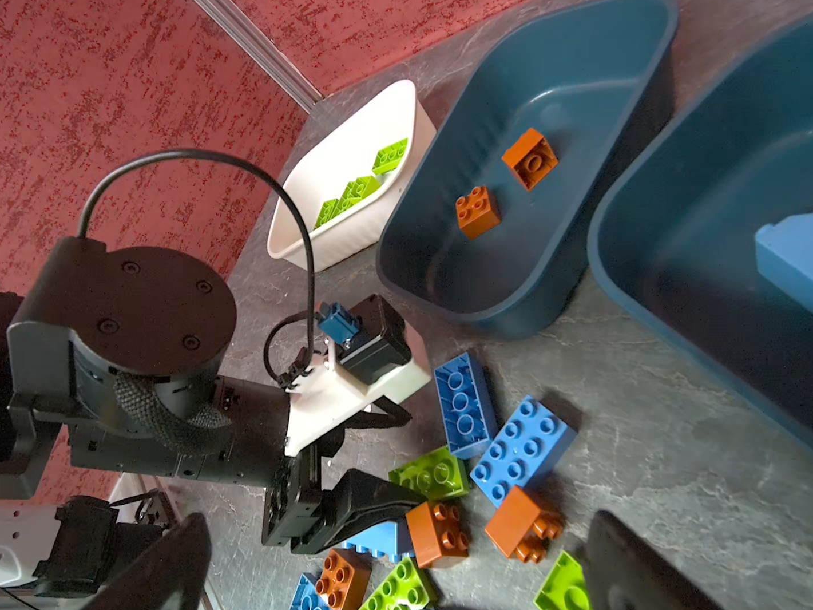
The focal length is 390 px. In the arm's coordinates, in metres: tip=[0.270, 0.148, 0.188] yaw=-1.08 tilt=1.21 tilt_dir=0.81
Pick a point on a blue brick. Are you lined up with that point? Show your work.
Blue brick: at (460, 376)
Where the gripper would land if lowered vertically: (599, 574)
Gap right in the image ≈ -0.058 m
Gap up in the image ≈ 0.121 m
Image right, in the arm's axes = (cos(yaw), sin(yaw)) = (cos(-1.08), sin(-1.08)) = (0.471, -0.882)
Image up, in the arm's axes = (-sin(yaw), cos(yaw)) = (0.882, 0.471)
Move = gap right × image right + gap up × image up = -0.058 × (0.471, -0.882) + 0.121 × (0.882, 0.471) = (0.079, 0.108) m
Goal = tip + move = (0.270, 0.148) + (0.079, 0.108) = (0.349, 0.256) m
Length of the move = √(0.079² + 0.108²) = 0.134 m
Lined up (within 0.02 m)? 0.134 ≥ 0.02, so no
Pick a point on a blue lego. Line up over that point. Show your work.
Blue lego: at (532, 440)
Where the gripper would land if lowered vertically: (599, 574)
Gap right in the image ≈ -0.011 m
Gap up in the image ≈ 0.064 m
Image right, in the arm's axes = (cos(yaw), sin(yaw)) = (cos(-1.08), sin(-1.08)) = (0.471, -0.882)
Image up, in the arm's axes = (-sin(yaw), cos(yaw)) = (0.882, 0.471)
Move = gap right × image right + gap up × image up = -0.011 × (0.471, -0.882) + 0.064 × (0.882, 0.471) = (0.051, 0.040) m
Goal = tip + move = (0.270, 0.148) + (0.051, 0.040) = (0.321, 0.188) m
Length of the move = √(0.051² + 0.040²) = 0.065 m
Lined up before moving (within 0.02 m)? 0.065 ≥ 0.02, so no
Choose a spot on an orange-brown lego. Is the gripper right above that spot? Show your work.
Orange-brown lego: at (532, 159)
Where the gripper would land if lowered vertically: (599, 574)
Gap right in the image ≈ 0.040 m, ignoring height (the point only appears left of the landing spot because of the viewpoint)
Gap up in the image ≈ 0.274 m
Image right, in the arm's axes = (cos(yaw), sin(yaw)) = (cos(-1.08), sin(-1.08)) = (0.471, -0.882)
Image up, in the arm's axes = (-sin(yaw), cos(yaw)) = (0.882, 0.471)
Move = gap right × image right + gap up × image up = 0.040 × (0.471, -0.882) + 0.274 × (0.882, 0.471) = (0.261, 0.094) m
Goal = tip + move = (0.270, 0.148) + (0.261, 0.094) = (0.531, 0.242) m
Length of the move = √(0.261² + 0.094²) = 0.277 m
Lined up (within 0.02 m)? 0.277 ≥ 0.02, so no
